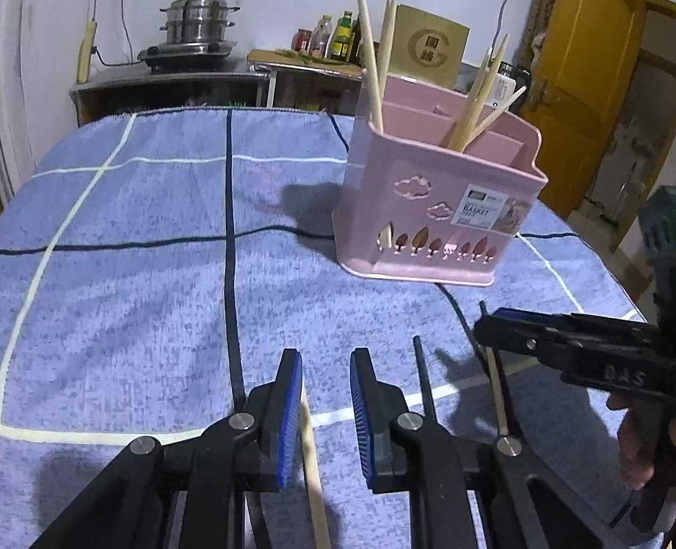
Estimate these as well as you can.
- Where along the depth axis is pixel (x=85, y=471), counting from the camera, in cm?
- 10.2 cm
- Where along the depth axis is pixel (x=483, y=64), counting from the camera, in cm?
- 19.6 cm
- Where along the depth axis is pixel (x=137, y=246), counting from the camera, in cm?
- 21.9 cm
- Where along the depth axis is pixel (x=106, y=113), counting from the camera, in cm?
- 93.3 cm
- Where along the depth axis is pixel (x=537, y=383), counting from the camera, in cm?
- 20.1 cm
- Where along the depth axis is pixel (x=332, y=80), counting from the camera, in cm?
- 127.3 cm
